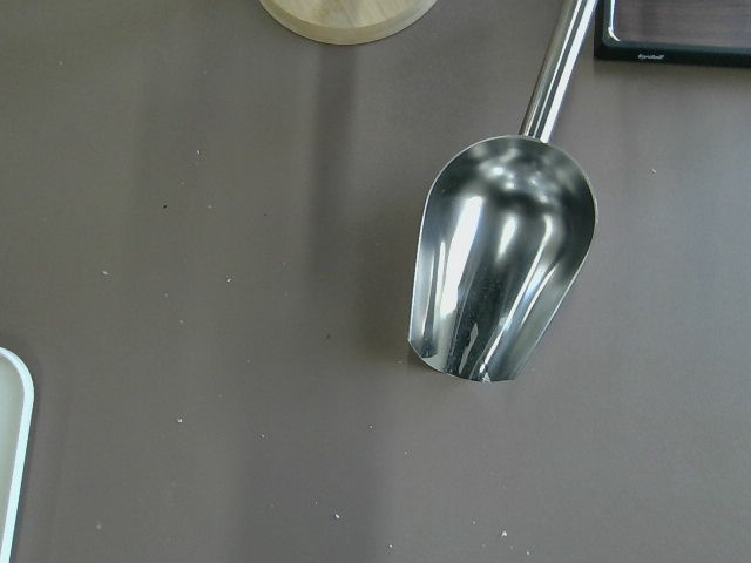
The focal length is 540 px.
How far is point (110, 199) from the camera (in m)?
0.371
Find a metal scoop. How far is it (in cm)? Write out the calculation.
Location: (505, 270)
Edges: (443, 167), (595, 205)
Apparent span = √((595 - 443)² + (205 - 167)²) = 157 px
Actual span ≈ 8.7 cm
Depth = focal length · actual span / apparent span = 540 · 8.7 / 157 = 29.9 cm
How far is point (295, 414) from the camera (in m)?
0.345
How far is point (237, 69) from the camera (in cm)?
37.6
